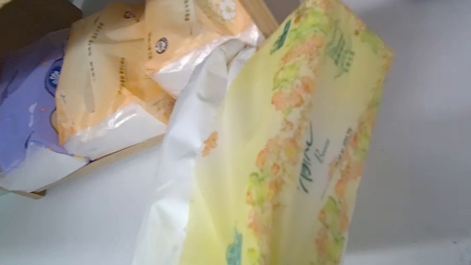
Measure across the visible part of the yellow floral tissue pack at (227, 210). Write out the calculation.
True size ≈ 6.8 cm
Edge pixels: (154, 190), (345, 244)
Apparent size = sqrt((345 - 154)^2 + (244 - 190)^2) = 198 px
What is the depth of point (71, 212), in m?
0.33
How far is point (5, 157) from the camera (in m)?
0.29
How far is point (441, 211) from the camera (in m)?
0.19
